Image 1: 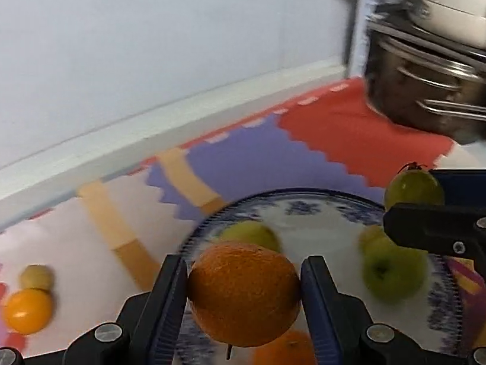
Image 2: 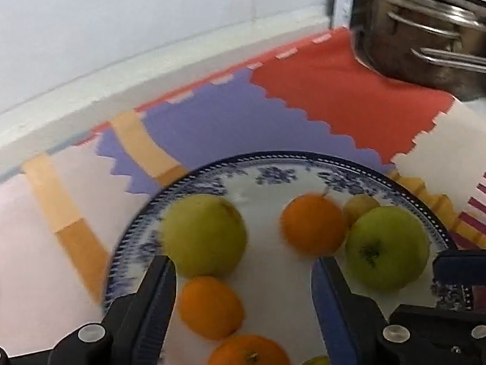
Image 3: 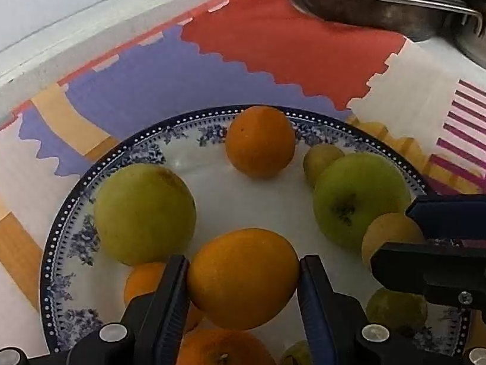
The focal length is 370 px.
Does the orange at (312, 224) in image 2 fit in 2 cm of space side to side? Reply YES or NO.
NO
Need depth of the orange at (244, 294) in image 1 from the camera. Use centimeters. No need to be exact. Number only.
11
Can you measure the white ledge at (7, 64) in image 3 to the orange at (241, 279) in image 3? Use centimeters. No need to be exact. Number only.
24
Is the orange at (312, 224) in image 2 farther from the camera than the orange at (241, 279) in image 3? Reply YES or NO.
YES
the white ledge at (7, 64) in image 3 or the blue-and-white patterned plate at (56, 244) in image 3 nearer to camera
blue-and-white patterned plate
